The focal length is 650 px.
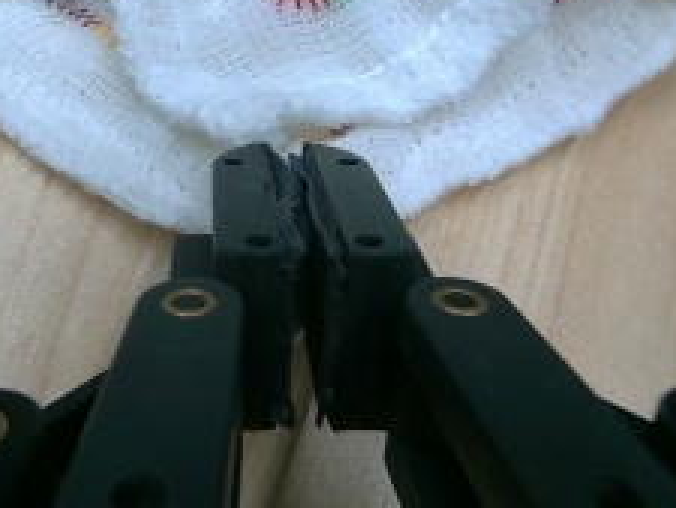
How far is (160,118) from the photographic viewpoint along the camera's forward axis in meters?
0.106

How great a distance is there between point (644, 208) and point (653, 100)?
2.6cm

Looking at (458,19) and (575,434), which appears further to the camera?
(458,19)

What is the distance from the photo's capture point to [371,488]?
100 mm

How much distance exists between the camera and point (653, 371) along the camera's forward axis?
116mm

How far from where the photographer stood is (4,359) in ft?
0.317

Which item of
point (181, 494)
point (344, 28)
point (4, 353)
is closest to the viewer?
point (181, 494)

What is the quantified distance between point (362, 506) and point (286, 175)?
5.0 centimetres

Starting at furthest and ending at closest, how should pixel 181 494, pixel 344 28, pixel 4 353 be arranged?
pixel 344 28, pixel 4 353, pixel 181 494

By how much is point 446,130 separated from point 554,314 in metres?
0.037

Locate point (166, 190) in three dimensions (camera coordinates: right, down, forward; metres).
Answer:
(-0.028, -0.010, 0.105)

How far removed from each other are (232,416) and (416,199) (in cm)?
7.2

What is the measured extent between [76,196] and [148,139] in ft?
0.057

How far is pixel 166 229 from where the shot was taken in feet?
0.356

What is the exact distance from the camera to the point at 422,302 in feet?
0.216

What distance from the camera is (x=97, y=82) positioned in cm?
11.2

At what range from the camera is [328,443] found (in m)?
0.101

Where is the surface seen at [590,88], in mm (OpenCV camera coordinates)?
(47, -32, 130)

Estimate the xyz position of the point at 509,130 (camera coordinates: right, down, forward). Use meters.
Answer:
(0.031, -0.023, 0.126)

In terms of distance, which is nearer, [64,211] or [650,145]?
[64,211]

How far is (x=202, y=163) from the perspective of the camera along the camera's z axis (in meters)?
0.105
